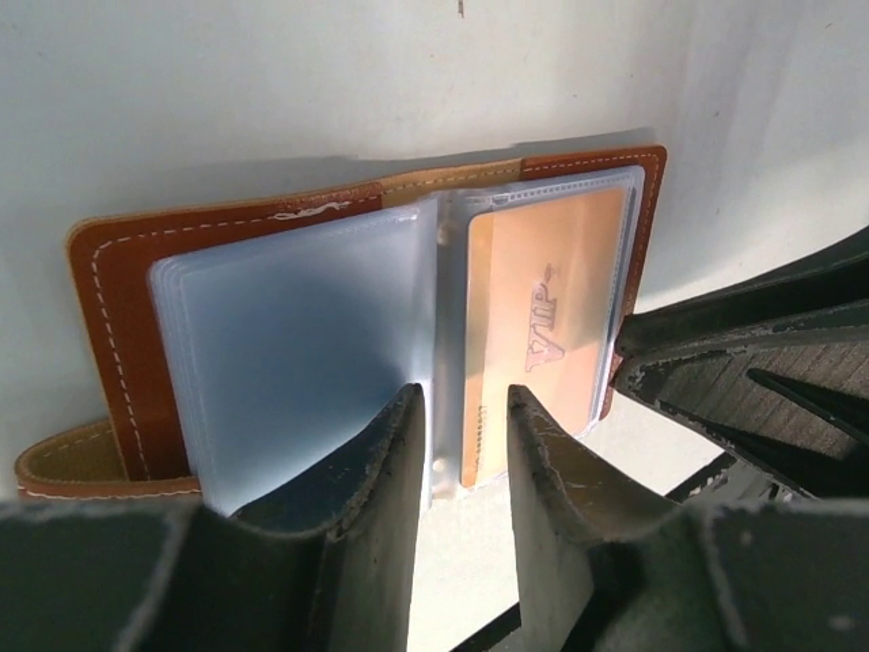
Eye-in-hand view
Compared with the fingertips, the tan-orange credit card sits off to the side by 0.8 inches to the right.
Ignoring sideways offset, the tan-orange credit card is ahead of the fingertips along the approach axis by 1.3 inches.
